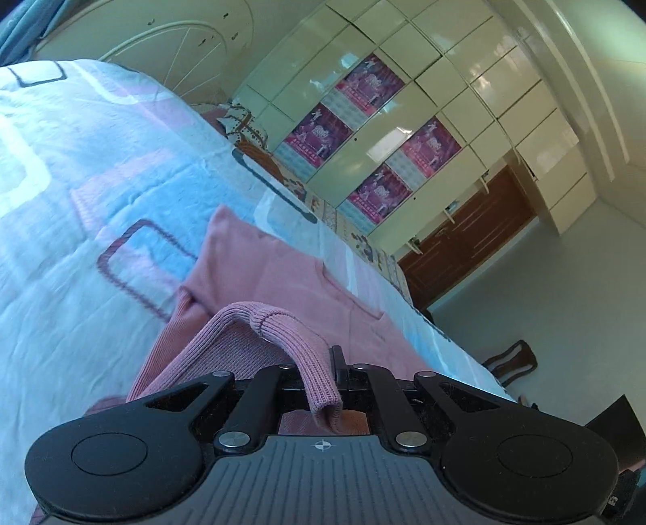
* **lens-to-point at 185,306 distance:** 0.8 ft.
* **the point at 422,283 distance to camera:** 11.8 ft.
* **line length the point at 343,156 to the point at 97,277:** 7.9 ft.
